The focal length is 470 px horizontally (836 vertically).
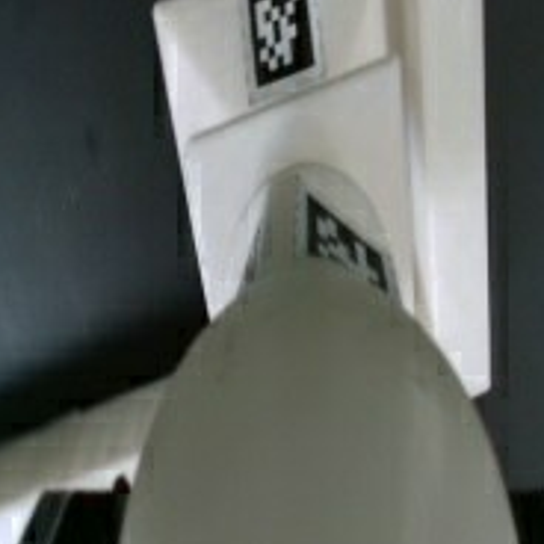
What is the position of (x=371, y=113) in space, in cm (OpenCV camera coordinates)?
(2.6, -2.3, 12.1)

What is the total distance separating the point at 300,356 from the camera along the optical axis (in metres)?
0.07

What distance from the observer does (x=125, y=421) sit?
197 millimetres

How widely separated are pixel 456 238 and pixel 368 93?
6.4 centimetres

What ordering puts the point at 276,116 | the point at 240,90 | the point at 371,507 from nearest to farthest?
the point at 371,507, the point at 276,116, the point at 240,90

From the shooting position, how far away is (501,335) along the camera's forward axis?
0.693 ft

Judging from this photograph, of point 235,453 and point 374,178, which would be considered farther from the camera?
point 374,178

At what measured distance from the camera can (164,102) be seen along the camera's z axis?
0.18m

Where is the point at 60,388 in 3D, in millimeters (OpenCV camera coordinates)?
(-94, 29, 209)

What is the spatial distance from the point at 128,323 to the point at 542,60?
0.18 metres

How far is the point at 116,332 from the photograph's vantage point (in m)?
0.20

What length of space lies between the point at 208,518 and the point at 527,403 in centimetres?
20.5

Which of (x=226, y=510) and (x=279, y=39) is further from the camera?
(x=279, y=39)

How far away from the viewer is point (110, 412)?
204 mm

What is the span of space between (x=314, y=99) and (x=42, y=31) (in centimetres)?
11.3

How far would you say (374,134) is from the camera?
0.12m

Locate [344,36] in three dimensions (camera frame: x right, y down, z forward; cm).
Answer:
(2.5, -4.5, 15.8)

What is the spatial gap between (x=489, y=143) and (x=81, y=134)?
16.3 centimetres

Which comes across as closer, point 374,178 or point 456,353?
point 374,178

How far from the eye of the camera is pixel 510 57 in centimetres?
18.3

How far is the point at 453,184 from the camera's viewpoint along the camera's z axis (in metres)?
0.16

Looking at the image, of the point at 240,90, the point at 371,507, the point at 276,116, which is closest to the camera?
the point at 371,507

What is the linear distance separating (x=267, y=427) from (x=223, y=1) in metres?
0.12
